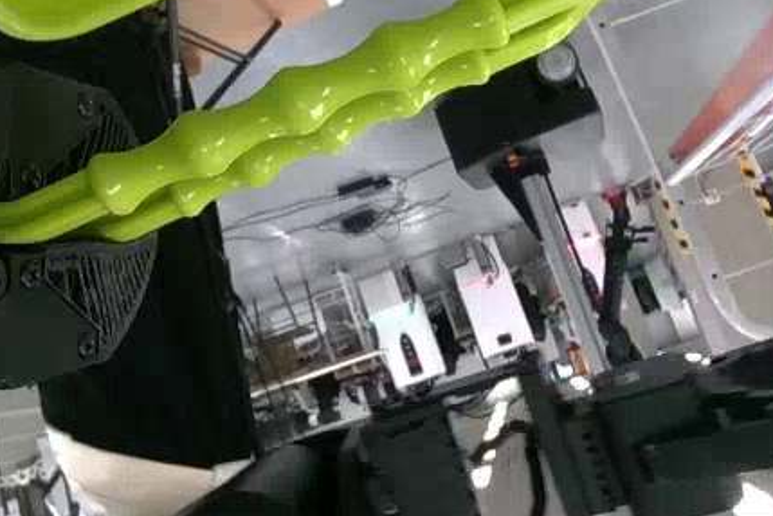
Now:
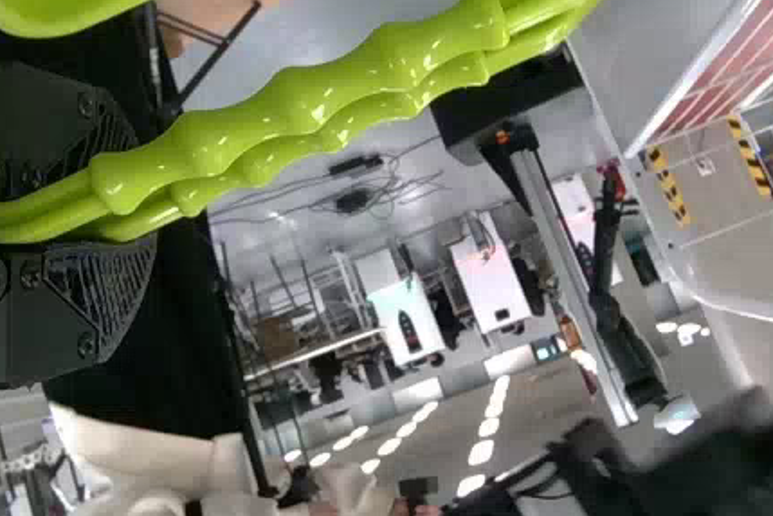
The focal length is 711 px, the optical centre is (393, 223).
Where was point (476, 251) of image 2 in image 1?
[480, 275]
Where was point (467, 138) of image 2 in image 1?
[478, 161]
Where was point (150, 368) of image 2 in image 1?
[163, 387]
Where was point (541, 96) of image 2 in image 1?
[554, 122]
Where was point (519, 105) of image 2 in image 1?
[533, 130]
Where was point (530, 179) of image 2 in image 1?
[540, 203]
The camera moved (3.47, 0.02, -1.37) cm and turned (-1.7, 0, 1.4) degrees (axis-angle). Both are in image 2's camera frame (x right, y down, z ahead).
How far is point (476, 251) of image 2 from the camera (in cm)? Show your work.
Match in image 1: (480, 275)
Lens distortion: small
With the camera's turn undone = (480, 275) rotated by (1.7, 0, -1.4) degrees = (481, 252)
Disparity in x = 481 − 476 = 5 px, too small to triangulate
Depth ≈ 607.3 cm
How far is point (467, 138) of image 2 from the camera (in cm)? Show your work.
Match in image 1: (478, 161)
Lens distortion: small
With the camera's turn undone = (478, 161) rotated by (1.7, 0, -1.4) degrees = (476, 138)
Disparity in x = 476 − 467 = 9 px, too small to triangulate
Depth ≈ 261.5 cm
